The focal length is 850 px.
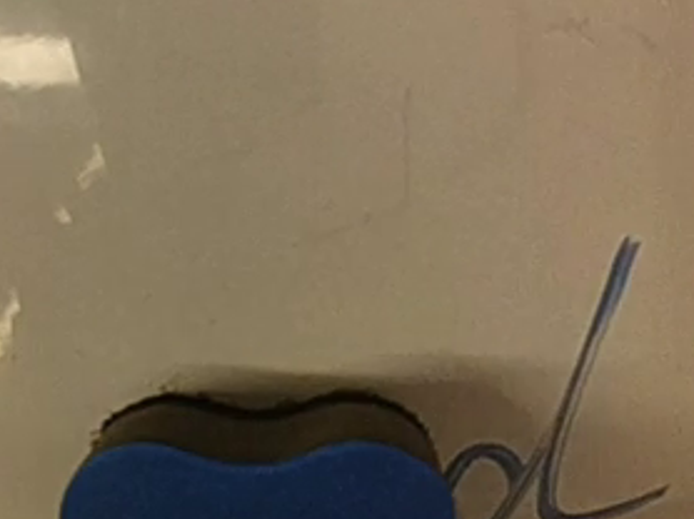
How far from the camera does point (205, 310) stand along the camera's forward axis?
0.095 metres

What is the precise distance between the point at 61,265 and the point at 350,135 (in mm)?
35

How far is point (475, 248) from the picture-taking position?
95mm

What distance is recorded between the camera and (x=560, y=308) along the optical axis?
0.099m

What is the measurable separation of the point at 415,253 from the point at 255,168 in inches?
0.80

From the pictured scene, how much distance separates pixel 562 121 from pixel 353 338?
0.034m

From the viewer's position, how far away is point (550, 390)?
0.103 m

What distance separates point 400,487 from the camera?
78mm

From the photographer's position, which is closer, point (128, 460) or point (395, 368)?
point (128, 460)

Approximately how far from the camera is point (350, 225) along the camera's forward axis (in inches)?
3.67

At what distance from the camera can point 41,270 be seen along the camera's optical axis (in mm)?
91

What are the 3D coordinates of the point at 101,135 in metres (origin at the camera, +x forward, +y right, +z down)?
(0.087, -0.026, -0.013)

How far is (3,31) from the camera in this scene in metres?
0.082

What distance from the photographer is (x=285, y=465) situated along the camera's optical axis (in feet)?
0.251

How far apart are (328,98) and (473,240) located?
0.90 inches

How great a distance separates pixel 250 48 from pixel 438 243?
0.030m

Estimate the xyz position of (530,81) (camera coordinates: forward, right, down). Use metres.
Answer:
(0.089, 0.020, -0.019)

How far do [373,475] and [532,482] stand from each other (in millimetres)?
38

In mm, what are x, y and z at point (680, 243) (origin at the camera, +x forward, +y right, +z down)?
(98, 40, -1)
